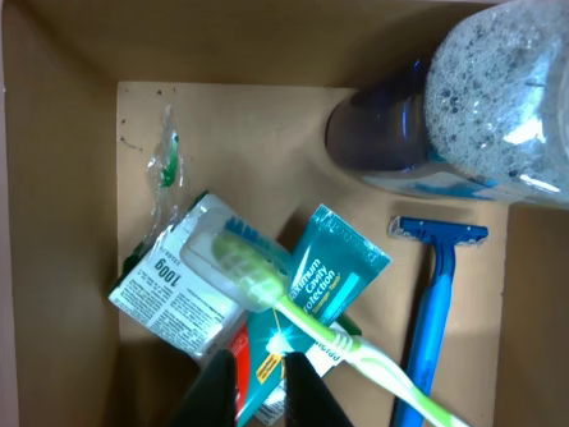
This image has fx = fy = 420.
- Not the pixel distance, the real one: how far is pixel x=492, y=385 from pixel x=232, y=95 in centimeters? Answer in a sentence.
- I'd say 18.7 cm.
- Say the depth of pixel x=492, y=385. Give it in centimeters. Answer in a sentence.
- The camera is 20.7 cm from pixel x=492, y=385.
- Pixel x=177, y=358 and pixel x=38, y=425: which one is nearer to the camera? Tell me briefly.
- pixel x=38, y=425
